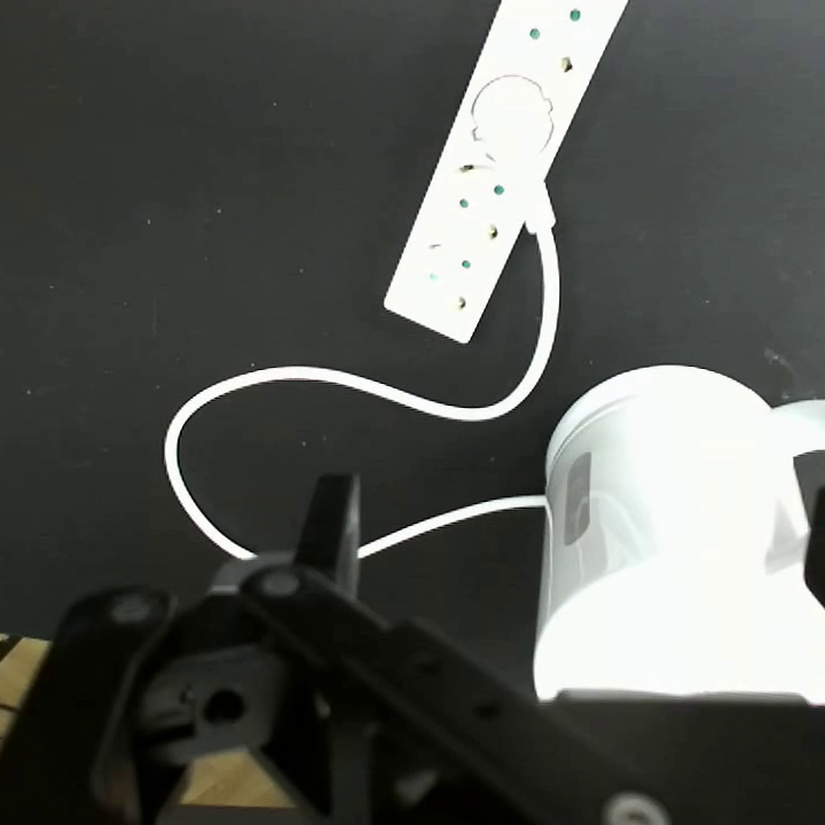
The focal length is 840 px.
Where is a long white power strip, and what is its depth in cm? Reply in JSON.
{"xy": [549, 36], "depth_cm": 37.9}
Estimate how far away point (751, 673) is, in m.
0.312
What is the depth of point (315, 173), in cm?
45.6
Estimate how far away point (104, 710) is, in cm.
9.0
